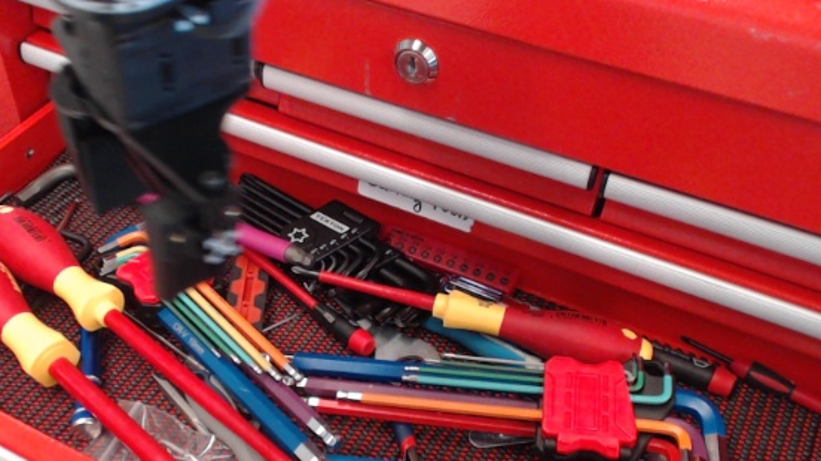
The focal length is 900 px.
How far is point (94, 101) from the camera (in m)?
0.267
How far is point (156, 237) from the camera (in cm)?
26.5
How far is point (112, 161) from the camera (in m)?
0.315
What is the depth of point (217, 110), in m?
0.268
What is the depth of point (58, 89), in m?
0.292
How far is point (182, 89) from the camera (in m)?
0.258
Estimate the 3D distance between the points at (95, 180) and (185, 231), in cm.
7.6
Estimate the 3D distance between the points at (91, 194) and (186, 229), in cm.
7.8
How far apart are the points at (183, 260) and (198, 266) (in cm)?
0.7
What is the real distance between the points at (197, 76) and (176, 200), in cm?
3.6
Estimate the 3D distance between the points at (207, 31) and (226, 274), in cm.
8.2
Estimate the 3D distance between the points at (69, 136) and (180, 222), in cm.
6.7
